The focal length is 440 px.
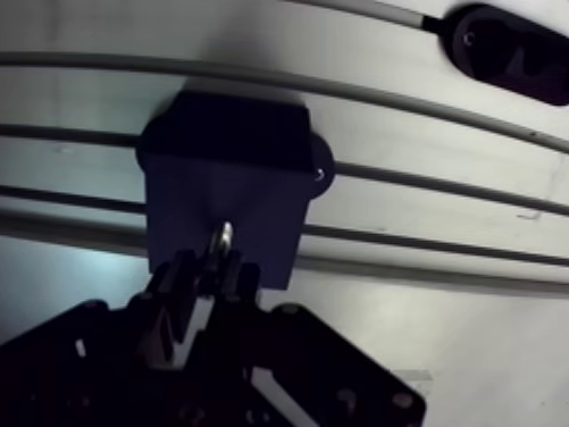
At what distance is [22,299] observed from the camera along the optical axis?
31.8 centimetres

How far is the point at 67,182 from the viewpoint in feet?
0.879

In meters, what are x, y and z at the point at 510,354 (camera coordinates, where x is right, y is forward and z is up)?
(0.225, 0.375, -0.140)

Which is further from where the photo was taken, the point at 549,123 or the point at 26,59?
the point at 549,123

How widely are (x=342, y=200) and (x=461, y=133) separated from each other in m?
0.089

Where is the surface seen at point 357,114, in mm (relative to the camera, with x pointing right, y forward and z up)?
(42, 247, 58)

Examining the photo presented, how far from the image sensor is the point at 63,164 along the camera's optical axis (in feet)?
0.854

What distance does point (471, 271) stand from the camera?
0.323 meters

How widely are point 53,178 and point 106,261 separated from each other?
70 mm

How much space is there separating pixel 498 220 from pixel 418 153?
90 mm

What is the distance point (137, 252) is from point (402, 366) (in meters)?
0.255

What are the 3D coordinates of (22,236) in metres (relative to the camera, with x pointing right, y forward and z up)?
(-0.194, 0.280, -0.016)

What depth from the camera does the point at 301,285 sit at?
313mm

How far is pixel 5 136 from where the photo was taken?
0.808 ft

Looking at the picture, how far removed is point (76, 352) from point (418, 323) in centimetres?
28.8

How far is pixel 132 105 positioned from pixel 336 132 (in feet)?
0.400

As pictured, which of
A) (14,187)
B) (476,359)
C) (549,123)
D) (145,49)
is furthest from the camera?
(476,359)

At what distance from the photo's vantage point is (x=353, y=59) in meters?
0.227

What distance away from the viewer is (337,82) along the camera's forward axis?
0.241 m

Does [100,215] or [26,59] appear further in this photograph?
[100,215]

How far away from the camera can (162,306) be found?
13.3 centimetres

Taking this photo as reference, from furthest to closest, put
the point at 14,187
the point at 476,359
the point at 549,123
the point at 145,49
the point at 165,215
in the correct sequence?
the point at 476,359 → the point at 14,187 → the point at 549,123 → the point at 145,49 → the point at 165,215

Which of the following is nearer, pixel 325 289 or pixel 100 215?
pixel 100 215
